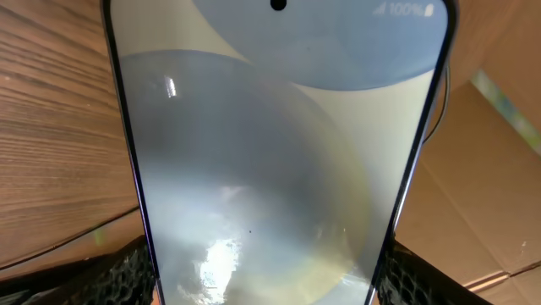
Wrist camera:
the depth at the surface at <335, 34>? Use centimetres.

approximately 6.0 cm

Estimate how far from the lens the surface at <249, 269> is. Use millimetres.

approximately 90 mm

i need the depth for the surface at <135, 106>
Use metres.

approximately 0.068 m

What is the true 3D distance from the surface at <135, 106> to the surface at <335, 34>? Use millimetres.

approximately 51 mm

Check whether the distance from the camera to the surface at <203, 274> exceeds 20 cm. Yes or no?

no

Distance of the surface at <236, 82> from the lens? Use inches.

approximately 2.6 in

